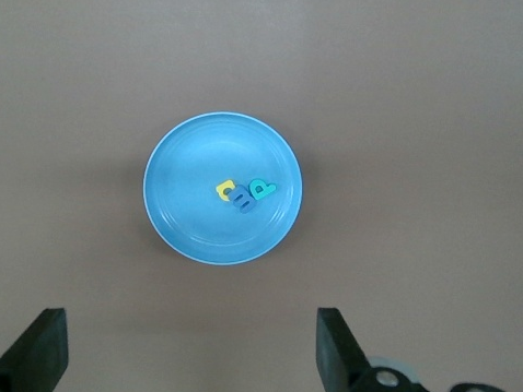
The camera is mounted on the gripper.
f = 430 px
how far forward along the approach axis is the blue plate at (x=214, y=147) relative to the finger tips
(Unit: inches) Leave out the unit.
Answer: 14.9
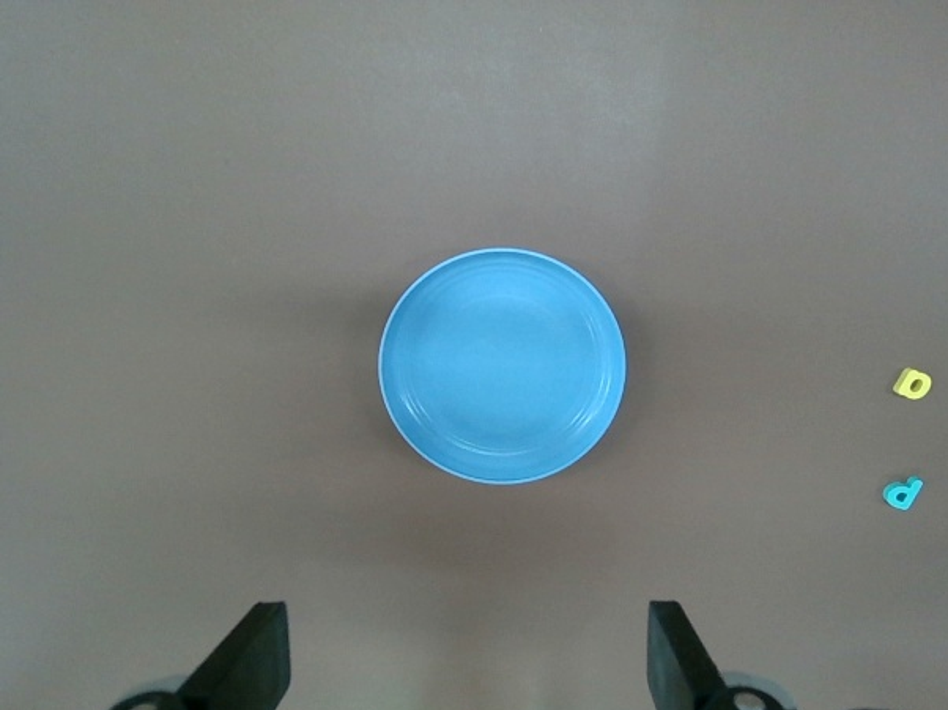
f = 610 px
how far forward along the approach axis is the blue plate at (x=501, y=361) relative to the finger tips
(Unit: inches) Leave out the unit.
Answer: 13.7
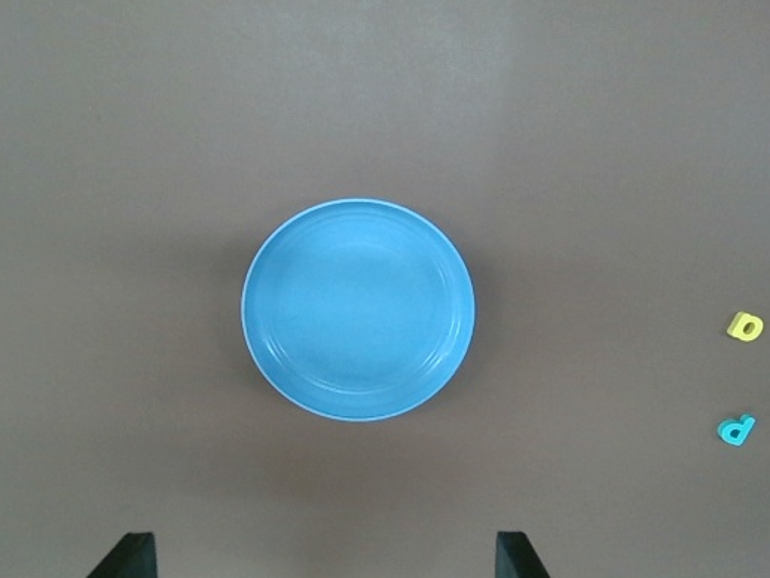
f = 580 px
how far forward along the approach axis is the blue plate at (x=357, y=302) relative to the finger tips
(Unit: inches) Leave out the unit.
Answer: 13.7
